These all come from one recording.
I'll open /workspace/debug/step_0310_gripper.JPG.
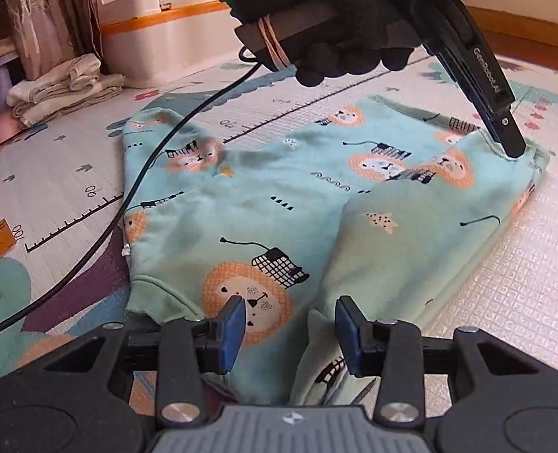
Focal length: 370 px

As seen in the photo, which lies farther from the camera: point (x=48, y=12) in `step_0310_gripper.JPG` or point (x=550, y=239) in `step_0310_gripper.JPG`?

Point (x=48, y=12) in `step_0310_gripper.JPG`

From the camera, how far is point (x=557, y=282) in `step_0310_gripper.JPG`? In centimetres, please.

20.9 cm

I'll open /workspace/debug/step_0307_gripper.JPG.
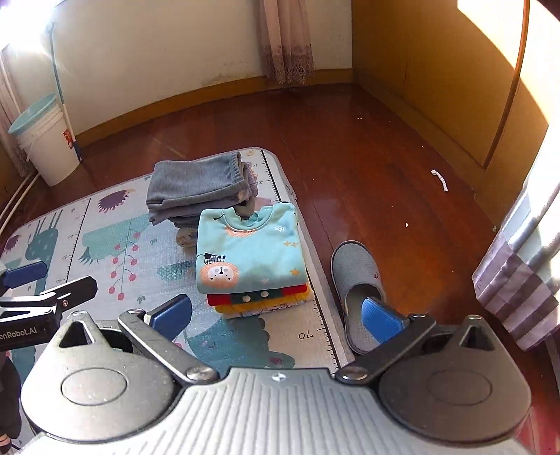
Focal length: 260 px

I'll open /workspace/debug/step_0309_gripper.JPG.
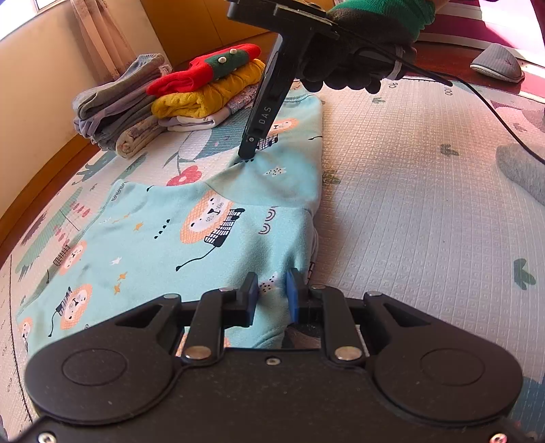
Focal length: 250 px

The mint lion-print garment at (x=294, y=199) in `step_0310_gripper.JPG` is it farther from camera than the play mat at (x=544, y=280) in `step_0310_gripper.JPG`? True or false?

True

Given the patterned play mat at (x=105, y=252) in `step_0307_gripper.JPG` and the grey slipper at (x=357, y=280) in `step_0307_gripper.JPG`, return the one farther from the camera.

The patterned play mat

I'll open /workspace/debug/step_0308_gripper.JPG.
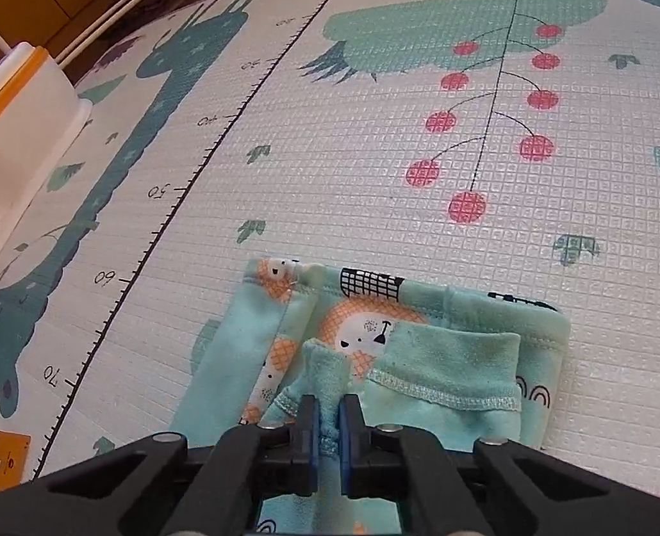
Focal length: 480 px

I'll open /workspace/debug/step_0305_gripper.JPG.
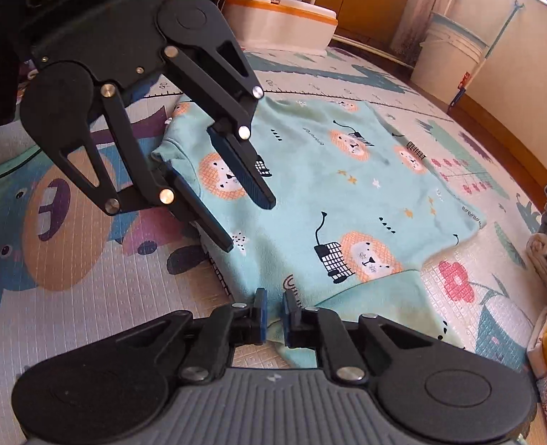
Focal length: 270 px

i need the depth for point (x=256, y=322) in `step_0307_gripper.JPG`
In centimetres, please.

52.8 cm

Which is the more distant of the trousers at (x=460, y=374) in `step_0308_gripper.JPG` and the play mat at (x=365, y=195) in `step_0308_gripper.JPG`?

The play mat

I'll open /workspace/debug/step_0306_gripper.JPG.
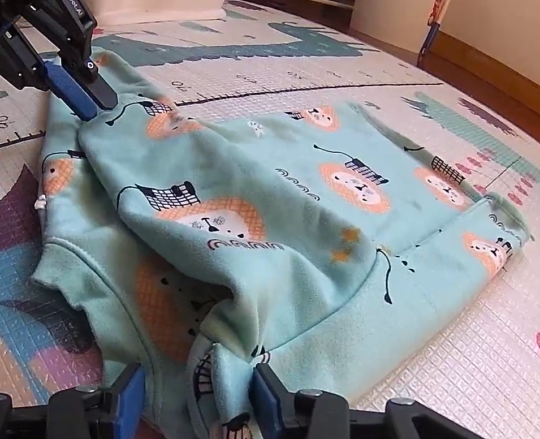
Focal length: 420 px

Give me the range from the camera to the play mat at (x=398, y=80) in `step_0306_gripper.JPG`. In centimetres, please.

78.7 cm

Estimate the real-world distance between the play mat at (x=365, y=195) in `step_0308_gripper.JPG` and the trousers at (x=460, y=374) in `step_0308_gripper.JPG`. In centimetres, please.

16.1 cm

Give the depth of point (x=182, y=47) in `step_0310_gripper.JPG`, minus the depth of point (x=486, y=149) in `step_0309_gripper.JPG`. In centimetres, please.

55.3 cm

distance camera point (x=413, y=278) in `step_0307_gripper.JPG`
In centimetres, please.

55.4 cm

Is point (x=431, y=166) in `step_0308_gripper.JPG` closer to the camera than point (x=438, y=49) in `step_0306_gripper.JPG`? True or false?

True

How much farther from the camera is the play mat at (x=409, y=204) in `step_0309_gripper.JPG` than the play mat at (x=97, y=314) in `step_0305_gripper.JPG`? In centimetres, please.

4.8 cm

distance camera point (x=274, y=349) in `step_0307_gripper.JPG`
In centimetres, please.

48.8 cm

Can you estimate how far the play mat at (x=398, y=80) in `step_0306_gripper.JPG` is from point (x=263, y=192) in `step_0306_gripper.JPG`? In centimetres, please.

64.3 cm

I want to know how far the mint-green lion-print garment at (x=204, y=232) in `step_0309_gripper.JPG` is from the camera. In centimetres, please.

22.9 cm

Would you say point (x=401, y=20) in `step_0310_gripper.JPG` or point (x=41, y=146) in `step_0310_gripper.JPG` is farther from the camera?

Point (x=41, y=146) in `step_0310_gripper.JPG`

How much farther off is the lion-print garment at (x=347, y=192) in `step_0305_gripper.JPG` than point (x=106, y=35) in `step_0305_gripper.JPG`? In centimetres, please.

18.0 cm

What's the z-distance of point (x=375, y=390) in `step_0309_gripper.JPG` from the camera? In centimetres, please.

4.5 cm

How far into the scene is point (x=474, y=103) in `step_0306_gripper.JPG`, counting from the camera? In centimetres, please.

87.8 cm

